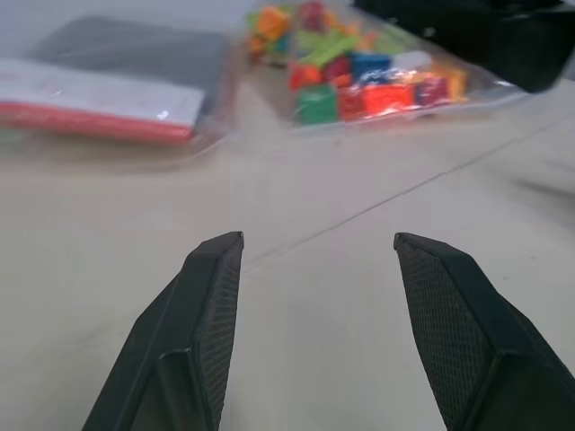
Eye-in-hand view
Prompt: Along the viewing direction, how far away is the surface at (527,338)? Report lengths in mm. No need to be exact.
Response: 58 millimetres

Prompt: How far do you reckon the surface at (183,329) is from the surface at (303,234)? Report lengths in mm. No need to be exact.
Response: 192 millimetres

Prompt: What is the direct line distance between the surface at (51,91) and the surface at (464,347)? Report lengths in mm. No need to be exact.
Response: 289 millimetres

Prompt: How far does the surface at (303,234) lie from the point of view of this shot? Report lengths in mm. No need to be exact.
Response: 250 millimetres

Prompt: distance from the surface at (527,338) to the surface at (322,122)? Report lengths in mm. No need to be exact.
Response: 345 millimetres

